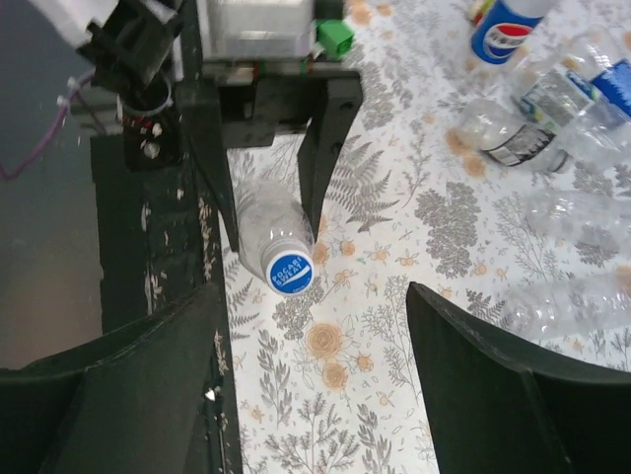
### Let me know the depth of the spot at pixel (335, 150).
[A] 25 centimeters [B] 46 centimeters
A

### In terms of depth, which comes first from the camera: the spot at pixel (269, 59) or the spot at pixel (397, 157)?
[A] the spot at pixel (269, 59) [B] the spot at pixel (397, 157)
A

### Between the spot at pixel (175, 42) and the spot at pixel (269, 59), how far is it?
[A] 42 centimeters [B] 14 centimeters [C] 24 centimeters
A

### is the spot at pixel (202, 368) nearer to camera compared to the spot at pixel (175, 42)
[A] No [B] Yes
B

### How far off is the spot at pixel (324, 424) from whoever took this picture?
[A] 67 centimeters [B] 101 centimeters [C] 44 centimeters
C

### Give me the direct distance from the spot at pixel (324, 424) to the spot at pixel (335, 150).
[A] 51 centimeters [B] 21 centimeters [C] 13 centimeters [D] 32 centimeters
D

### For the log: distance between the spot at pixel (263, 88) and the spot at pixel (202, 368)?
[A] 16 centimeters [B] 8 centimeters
A

